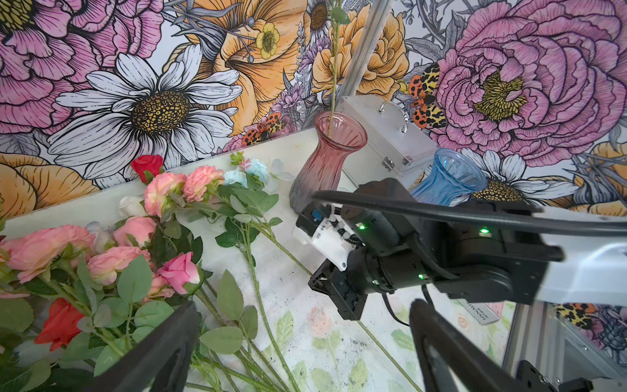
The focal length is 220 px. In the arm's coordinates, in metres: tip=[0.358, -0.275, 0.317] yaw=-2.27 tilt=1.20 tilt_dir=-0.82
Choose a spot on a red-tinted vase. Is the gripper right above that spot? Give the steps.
Red-tinted vase: at (318, 176)
Spot straight below the gripper: (244, 370)
Gap right in the picture ≈ 0.084 m
Gap up in the picture ≈ 0.281 m
Picture right, in the arm's axes = (cos(yaw), sin(yaw)) = (cos(-2.27), sin(-2.27)) = (-0.644, -0.765)
Picture up, in the arm's axes = (-sin(yaw), cos(yaw)) = (0.765, -0.644)
Move = gap right × picture right + gap up × picture up = 0.084 × (-0.644, -0.765) + 0.281 × (0.765, -0.644) = (0.161, -0.245) m
Target = tip + move = (0.358, -0.275) + (0.161, -0.245) = (0.519, -0.520) m
Length of the move = √(0.161² + (-0.245)²) = 0.293 m
Lined up (within 0.02 m)? 0.293 ≥ 0.02, so no
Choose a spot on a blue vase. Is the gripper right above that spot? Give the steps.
Blue vase: at (456, 177)
Spot straight below the gripper: (244, 370)
Gap right in the picture ≈ 0.326 m
Gap up in the picture ≈ 0.262 m
Picture right, in the arm's axes = (cos(yaw), sin(yaw)) = (cos(-2.27), sin(-2.27)) = (-0.644, -0.765)
Picture up, in the arm's axes = (-sin(yaw), cos(yaw)) = (0.765, -0.644)
Move = gap right × picture right + gap up × picture up = 0.326 × (-0.644, -0.765) + 0.262 × (0.765, -0.644) = (-0.010, -0.418) m
Target = tip + move = (0.358, -0.275) + (-0.010, -0.418) = (0.348, -0.693) m
Length of the move = √((-0.010)² + (-0.418)²) = 0.418 m
Lined up (within 0.02 m)? 0.418 ≥ 0.02, so no
